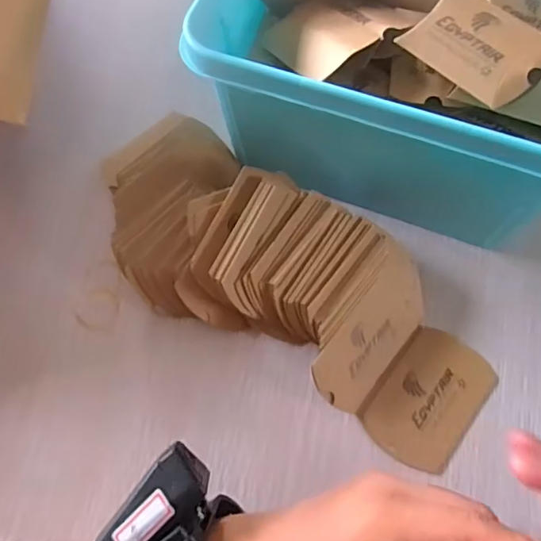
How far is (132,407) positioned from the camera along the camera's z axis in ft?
1.33

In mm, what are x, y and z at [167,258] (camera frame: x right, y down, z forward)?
(-78, -10, 407)

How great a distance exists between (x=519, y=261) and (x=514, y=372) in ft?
0.28

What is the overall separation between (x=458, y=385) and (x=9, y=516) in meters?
0.33

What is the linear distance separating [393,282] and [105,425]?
0.763 ft

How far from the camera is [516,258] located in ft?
1.40

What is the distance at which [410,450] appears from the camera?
387mm

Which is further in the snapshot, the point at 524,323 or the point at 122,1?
the point at 122,1

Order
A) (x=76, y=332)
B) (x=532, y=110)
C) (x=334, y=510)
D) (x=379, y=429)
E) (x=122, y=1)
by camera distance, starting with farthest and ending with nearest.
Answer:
(x=122, y=1)
(x=76, y=332)
(x=379, y=429)
(x=532, y=110)
(x=334, y=510)

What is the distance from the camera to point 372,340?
395mm

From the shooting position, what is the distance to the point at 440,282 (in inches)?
17.03

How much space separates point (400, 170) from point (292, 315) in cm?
13.6

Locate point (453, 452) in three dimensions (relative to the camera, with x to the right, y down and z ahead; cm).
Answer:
(12.6, 12.4, 38.8)

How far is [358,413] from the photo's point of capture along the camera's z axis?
0.40 meters

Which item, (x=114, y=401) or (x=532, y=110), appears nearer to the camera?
(x=532, y=110)

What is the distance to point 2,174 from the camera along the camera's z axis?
0.48 metres

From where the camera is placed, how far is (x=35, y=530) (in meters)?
0.38

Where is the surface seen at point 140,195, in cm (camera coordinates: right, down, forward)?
(-10.5, -6.1, 42.6)

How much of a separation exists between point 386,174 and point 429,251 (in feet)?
0.26

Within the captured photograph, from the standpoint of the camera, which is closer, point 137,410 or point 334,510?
point 334,510

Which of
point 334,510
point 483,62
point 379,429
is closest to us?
point 334,510

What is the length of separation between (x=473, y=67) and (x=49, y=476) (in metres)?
0.40

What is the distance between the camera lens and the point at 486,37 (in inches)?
12.60
